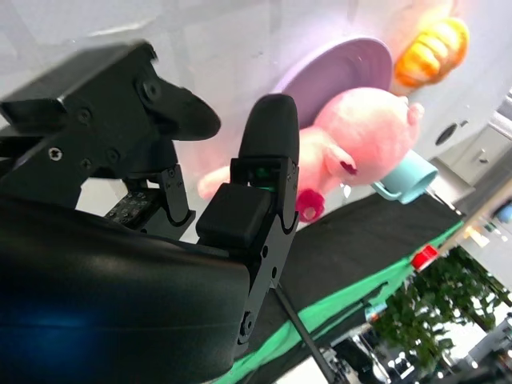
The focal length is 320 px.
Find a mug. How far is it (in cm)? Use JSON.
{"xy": [410, 179], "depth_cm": 47.8}
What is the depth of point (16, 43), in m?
0.18
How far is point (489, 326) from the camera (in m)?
2.91
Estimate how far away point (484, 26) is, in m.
0.47
